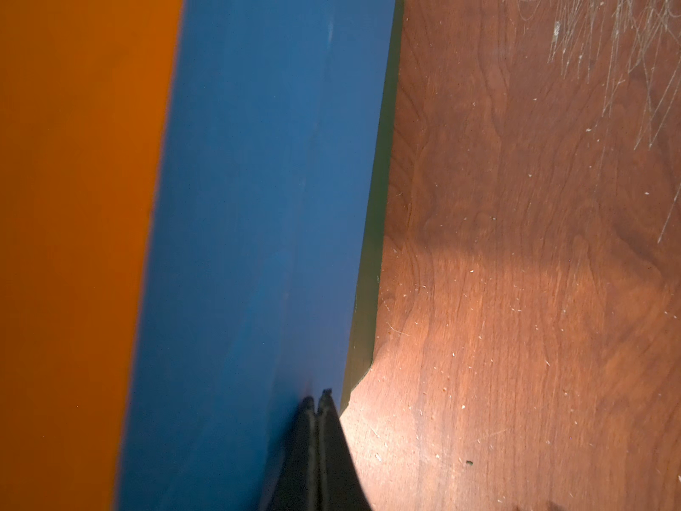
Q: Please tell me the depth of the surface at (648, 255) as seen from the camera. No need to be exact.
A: Approximately 21 cm.
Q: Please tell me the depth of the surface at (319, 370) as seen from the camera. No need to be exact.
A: Approximately 10 cm.
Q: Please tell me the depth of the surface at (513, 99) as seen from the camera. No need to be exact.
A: Approximately 24 cm.
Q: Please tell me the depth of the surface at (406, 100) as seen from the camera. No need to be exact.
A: Approximately 27 cm.
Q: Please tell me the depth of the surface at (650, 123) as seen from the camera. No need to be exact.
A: Approximately 21 cm.
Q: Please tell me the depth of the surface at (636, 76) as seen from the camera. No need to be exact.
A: Approximately 22 cm.
